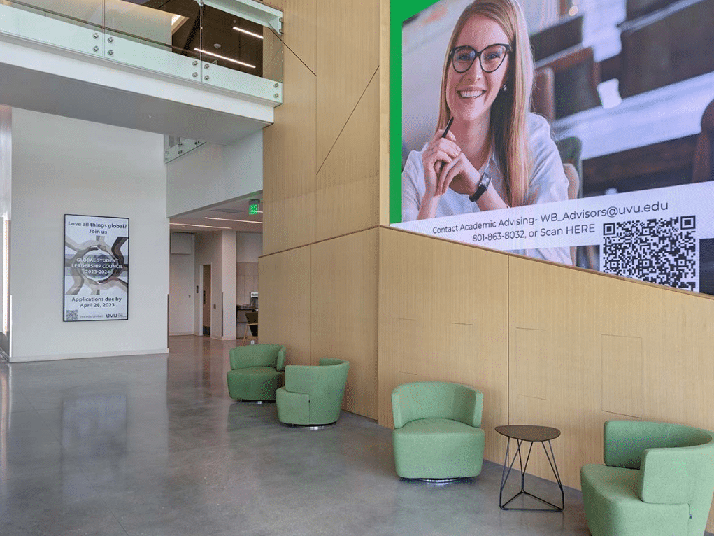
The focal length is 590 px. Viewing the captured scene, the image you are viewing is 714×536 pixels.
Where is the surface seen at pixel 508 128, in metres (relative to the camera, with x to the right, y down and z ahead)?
(1.48, -1.36, 5.76)

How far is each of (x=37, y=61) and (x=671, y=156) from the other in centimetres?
764

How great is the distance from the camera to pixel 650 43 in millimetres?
4604

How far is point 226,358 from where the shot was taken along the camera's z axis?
14048 mm

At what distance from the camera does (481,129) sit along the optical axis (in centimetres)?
609

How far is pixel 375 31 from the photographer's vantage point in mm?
7537

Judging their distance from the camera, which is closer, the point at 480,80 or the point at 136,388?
the point at 480,80

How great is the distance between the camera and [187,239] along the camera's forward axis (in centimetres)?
2008

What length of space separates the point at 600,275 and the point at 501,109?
2.00 metres

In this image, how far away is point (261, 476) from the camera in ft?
17.7

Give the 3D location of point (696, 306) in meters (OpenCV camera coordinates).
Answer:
(2.46, 0.28, 4.24)

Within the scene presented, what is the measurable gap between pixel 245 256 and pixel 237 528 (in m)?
15.7

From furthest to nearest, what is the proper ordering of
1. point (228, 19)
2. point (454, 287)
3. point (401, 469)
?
point (228, 19) → point (454, 287) → point (401, 469)

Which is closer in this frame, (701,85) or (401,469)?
(701,85)

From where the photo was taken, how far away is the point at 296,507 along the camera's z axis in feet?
15.2

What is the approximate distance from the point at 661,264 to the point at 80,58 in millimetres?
7693

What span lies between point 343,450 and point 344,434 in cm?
67

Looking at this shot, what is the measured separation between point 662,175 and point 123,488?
5074 mm

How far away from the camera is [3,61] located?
7631mm

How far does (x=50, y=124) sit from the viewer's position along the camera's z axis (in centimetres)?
1366

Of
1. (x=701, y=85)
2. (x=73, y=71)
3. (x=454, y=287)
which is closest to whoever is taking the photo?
(x=701, y=85)

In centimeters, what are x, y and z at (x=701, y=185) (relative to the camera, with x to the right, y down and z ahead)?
(251, -60, 425)

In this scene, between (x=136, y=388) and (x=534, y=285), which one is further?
(x=136, y=388)
